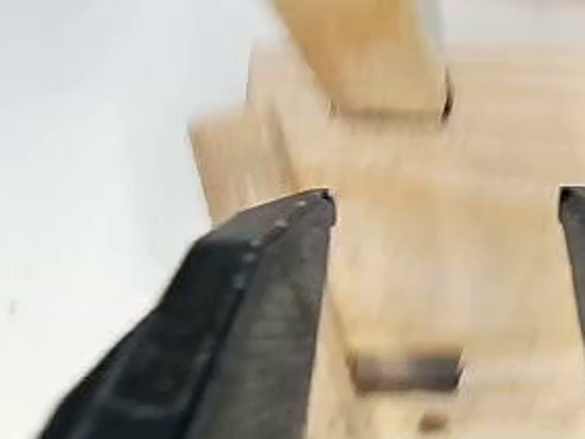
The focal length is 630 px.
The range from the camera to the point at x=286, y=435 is 8 cm.
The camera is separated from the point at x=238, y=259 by 7 cm.
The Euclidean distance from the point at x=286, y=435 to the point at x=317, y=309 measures 2 cm.
